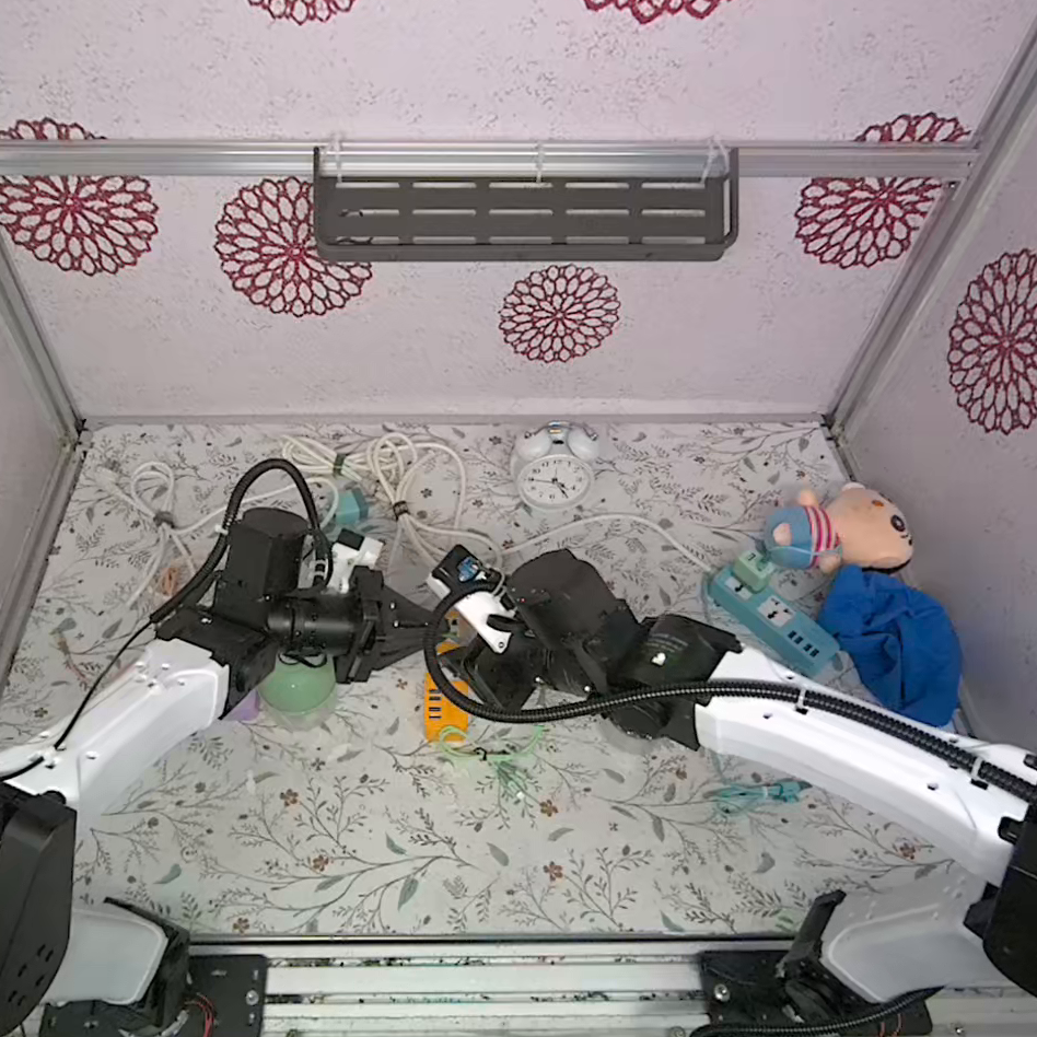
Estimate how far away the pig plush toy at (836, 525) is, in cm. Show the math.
Edge pixels: (762, 525), (909, 525)
True span: about 17.5 cm
Apparent span = 909 - 762 = 147 px
Focal length: about 810 px
Distance = focal length * true span / apparent span = 810 * 17.5 / 147 = 96.4 cm
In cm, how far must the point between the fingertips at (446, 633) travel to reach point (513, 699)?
10.4
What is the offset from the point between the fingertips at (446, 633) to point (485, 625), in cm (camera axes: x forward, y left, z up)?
-10.1, -2.9, 2.4
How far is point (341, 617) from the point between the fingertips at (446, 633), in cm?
11.4
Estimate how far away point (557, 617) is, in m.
0.601
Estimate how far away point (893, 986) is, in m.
0.605
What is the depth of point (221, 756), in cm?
91.1
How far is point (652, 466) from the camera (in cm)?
118.7
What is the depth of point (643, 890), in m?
0.820
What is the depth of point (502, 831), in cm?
86.1
